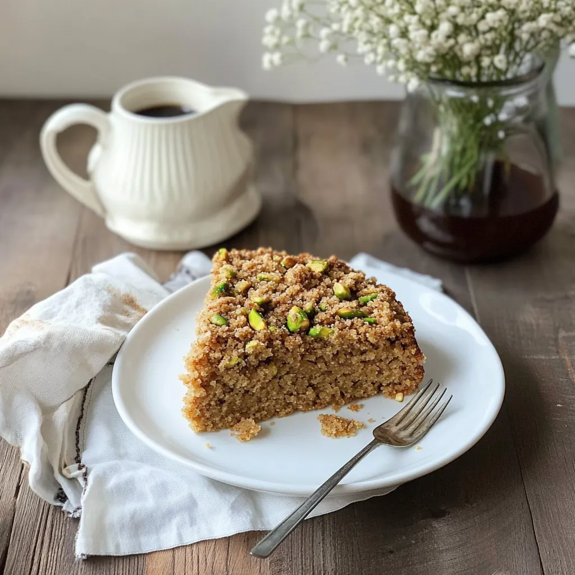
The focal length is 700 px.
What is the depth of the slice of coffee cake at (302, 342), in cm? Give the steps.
Edges: (184, 357), (424, 357)
Real size ~ 12.8 cm
Size in pixels = 424 - 184 = 240 px
Distance = focal length * real size / size in pixels = 700 * 12.8 / 240 = 37.3 cm
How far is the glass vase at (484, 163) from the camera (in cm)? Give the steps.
Edges: (474, 84), (474, 263)
Real size ~ 12.4 cm
Size in pixels = 263 - 84 = 179 px
Distance = focal length * real size / size in pixels = 700 * 12.4 / 179 = 48.5 cm
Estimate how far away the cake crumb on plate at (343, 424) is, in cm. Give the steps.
Edges: (317, 418), (363, 427)
Real size ~ 2.5 cm
Size in pixels = sqrt((363 - 317)**2 + (427 - 418)**2) = 47 px
Distance = focal length * real size / size in pixels = 700 * 2.5 / 47 = 37.2 cm
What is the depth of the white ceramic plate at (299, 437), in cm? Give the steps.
Edges: (111, 386), (504, 381)
Real size ~ 20.7 cm
Size in pixels = sqrt((504 - 111)**2 + (386 - 381)**2) = 393 px
Distance = focal length * real size / size in pixels = 700 * 20.7 / 393 = 36.9 cm
